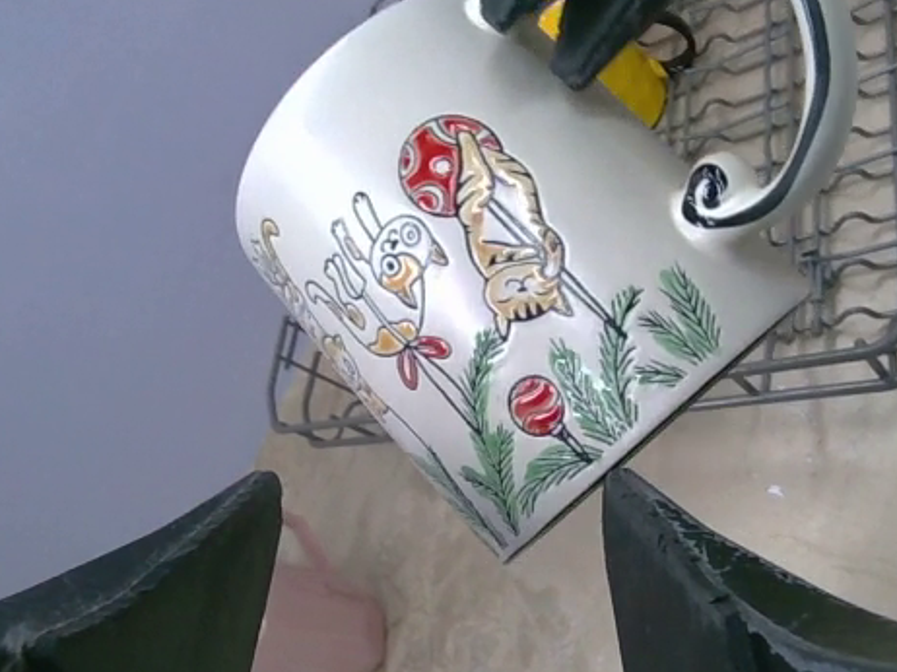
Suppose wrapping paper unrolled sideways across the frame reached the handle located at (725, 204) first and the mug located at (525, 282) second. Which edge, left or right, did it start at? right
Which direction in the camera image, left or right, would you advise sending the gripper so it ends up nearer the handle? right
